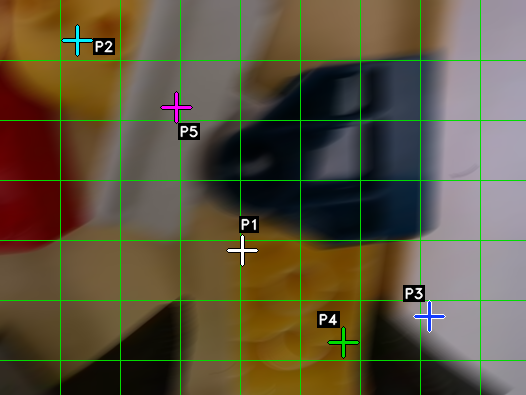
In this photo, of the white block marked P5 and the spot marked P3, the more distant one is the spot marked P3.
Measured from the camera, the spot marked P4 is 0.079 m away.
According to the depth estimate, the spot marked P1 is 0.079 m from the camera.
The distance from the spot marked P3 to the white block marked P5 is 0.101 m.
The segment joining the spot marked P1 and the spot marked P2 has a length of 0.059 m.
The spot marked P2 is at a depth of 0.067 m.
